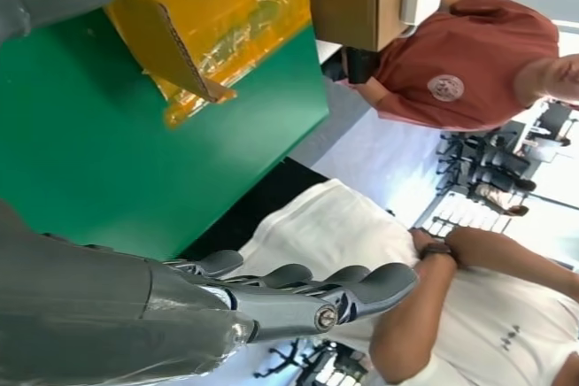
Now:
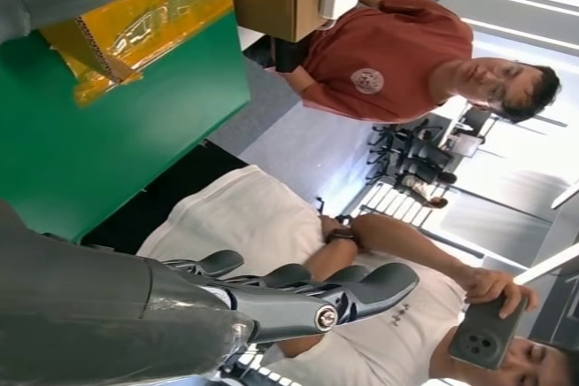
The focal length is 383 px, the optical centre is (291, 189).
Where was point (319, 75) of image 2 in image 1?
[393, 85]
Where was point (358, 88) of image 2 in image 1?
[436, 96]
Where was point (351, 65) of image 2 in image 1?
[426, 73]
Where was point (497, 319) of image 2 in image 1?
out of view
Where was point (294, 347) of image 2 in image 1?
[394, 373]
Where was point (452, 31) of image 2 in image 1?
[535, 29]
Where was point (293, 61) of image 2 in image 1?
[366, 72]
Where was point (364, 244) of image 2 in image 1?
[462, 260]
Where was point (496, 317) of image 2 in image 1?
out of view
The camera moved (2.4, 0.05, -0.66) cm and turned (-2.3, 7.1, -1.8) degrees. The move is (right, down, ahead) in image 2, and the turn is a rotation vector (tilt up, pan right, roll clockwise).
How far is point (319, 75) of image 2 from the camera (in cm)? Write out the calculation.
Match in image 1: (393, 85)
Lens distortion: small
With the camera's turn undone = (393, 85) rotated by (2.3, -7.1, 1.8) degrees = (348, 74)
Parallax in x = 348 − 319 = 29 px
Pixels from centre = 348 − 291 = 57 px
Depth = (focal length × move right − pixels from centre × move ahead) / parallax = (383 × 2.4 − 57 × (-0.66)) / 29 = (919.2 − (-37.62)) / 29 = 956.82 / 29 = 33.0 cm
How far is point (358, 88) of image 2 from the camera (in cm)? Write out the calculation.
Match in image 1: (436, 96)
Lens distortion: small
With the camera's turn undone = (436, 96) rotated by (2.3, -7.1, 1.8) degrees = (388, 87)
Parallax in x = 388 − 358 = 30 px
Pixels from centre = 388 − 291 = 97 px
Depth = (focal length × move right − pixels from centre × move ahead) / parallax = (383 × 2.4 − 97 × (-0.66)) / 30 = (919.2 − (-64.02)) / 30 = 983.22 / 30 = 32.8 cm
